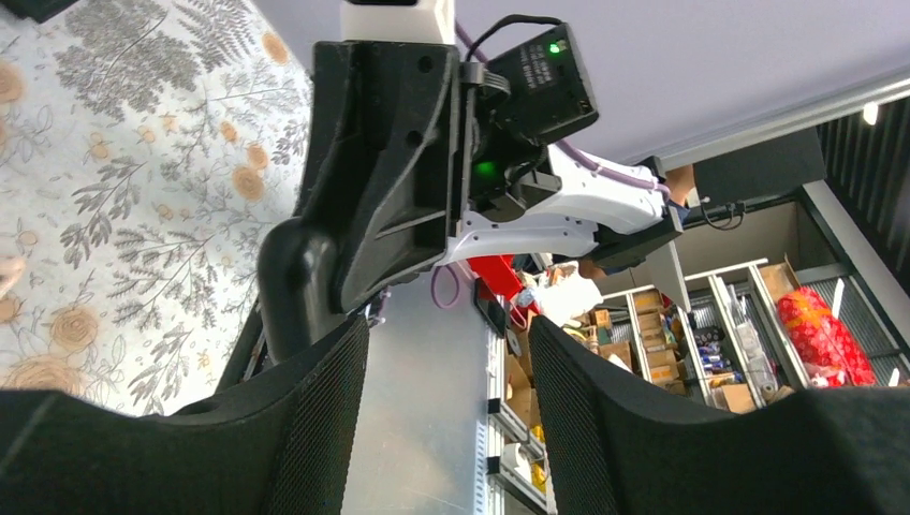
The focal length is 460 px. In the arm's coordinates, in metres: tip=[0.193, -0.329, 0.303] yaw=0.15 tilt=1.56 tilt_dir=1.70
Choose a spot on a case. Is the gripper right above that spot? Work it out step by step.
Case: pixel (298, 282)
Going straight down, the gripper lands at: (0, 448)
Offset right in the picture ≈ -0.024 m, after correcting for the viewing angle (in raw pixels, the point is right of the landing spot)
Offset up in the picture ≈ 0.016 m
Picture right, in the arm's axes = (cos(yaw), sin(yaw)) = (cos(0.15), sin(0.15)) = (0.989, 0.149)
Picture up, in the arm's axes = (-sin(yaw), cos(yaw)) = (-0.149, 0.989)
Move = offset right * picture right + offset up * picture up = -0.024 * (0.989, 0.149) + 0.016 * (-0.149, 0.989) = (-0.026, 0.012) m
Goal = tip + move = (0.193, -0.329) + (-0.026, 0.012) = (0.167, -0.317) m
Distance to move = sqrt((-0.026)^2 + 0.012^2) = 0.029 m
Lined up (within 0.02 m)? 0.029 >= 0.02, so no
